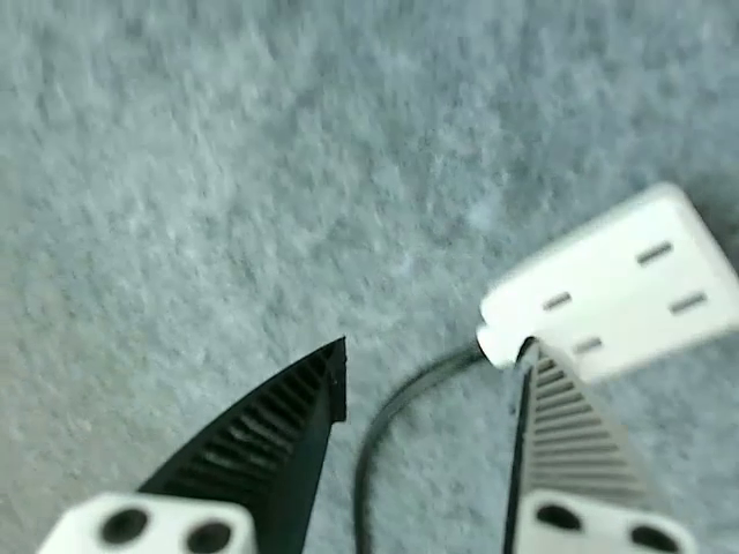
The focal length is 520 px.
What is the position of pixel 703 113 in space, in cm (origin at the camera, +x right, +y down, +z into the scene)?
(7.0, -3.4, 11.0)

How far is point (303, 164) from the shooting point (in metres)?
0.153

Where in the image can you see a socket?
(612,290)

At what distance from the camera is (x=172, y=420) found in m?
0.220

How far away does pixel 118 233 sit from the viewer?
7.75 inches

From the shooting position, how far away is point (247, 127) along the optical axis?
15.7 cm

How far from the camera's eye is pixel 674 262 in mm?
119

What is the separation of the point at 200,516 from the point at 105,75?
15.6 cm

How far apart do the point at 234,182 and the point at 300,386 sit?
0.269 feet

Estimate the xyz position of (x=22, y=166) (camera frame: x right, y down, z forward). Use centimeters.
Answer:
(-13.8, -4.4, 20.9)

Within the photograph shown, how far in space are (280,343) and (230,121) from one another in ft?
0.243

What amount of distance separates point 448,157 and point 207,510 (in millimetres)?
98

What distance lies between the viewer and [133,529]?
0.074m

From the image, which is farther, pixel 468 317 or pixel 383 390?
pixel 383 390

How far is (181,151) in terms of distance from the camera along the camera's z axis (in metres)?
0.171

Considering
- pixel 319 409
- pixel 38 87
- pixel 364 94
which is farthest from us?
pixel 38 87

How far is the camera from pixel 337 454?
18.6 cm

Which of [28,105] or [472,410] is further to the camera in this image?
[28,105]
